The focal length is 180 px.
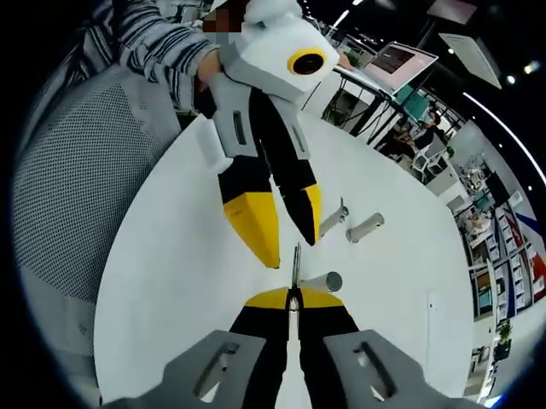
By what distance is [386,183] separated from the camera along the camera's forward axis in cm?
42.5

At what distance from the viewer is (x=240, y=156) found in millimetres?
90

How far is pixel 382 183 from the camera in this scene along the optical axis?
414mm

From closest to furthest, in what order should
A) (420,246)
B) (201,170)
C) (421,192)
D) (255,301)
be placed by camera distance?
(255,301) < (201,170) < (420,246) < (421,192)

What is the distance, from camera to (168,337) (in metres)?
0.12

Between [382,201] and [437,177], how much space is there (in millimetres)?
3278

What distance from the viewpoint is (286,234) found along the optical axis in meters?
0.23

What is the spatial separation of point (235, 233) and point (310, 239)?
0.355 feet

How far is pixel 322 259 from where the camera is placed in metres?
0.23

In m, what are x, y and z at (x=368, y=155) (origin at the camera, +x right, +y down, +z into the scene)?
(0.241, -0.151, 0.462)

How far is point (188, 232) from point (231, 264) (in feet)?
0.20

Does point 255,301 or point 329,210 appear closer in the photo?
point 255,301

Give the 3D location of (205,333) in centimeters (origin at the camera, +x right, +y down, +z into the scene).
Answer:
(-7.9, 12.5, 13.5)

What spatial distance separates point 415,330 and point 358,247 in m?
0.23

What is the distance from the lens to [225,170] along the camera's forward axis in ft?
0.31

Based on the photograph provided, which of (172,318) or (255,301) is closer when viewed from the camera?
(255,301)

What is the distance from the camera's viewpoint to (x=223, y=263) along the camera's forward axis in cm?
18.3

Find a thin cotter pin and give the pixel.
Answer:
(296, 265)
